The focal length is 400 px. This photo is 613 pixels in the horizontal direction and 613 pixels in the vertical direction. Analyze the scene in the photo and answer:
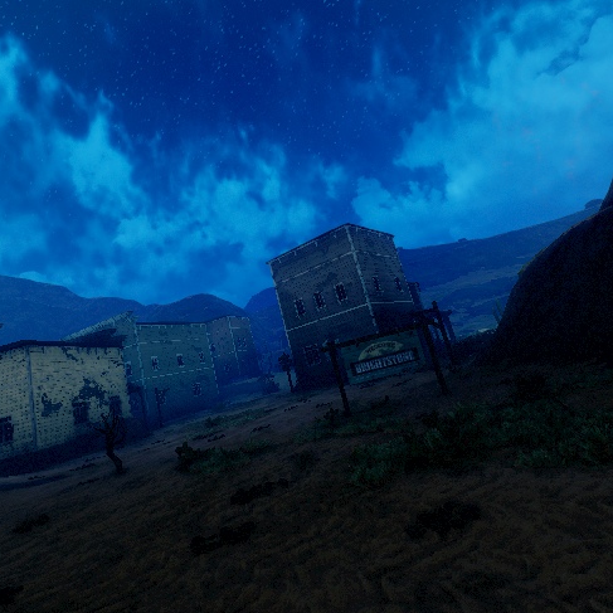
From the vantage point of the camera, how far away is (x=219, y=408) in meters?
39.2

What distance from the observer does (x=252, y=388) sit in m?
59.4

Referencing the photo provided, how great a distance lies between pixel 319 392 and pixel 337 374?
14.8m

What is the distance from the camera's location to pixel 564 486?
4.25 m

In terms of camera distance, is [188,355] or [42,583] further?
[188,355]

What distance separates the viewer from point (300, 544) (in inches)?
175

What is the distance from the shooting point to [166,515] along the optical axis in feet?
22.3

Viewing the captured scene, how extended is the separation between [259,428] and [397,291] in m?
21.2

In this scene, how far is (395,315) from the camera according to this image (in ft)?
90.8

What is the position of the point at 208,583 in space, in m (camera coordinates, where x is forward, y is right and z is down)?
(4.06, -0.95, 2.63)

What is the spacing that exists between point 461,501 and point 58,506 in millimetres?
9725

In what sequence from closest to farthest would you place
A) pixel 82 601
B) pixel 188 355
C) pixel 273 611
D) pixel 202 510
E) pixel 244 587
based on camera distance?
pixel 273 611 → pixel 244 587 → pixel 82 601 → pixel 202 510 → pixel 188 355

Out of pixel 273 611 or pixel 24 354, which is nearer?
pixel 273 611

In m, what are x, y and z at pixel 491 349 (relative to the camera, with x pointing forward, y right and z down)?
(14.52, 6.43, 1.45)

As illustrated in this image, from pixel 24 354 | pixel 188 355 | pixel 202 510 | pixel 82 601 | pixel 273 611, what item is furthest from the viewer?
pixel 188 355

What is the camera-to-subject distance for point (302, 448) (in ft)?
30.9

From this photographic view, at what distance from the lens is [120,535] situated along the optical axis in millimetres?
6315

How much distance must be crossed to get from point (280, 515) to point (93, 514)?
16.6 feet

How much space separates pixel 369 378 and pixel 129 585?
884 cm

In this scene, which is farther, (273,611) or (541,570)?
(273,611)

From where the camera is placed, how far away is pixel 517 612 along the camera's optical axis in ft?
8.73

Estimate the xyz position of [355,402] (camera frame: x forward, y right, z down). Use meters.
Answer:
(16.04, 1.87, 3.65)

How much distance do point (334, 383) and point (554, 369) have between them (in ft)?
69.1
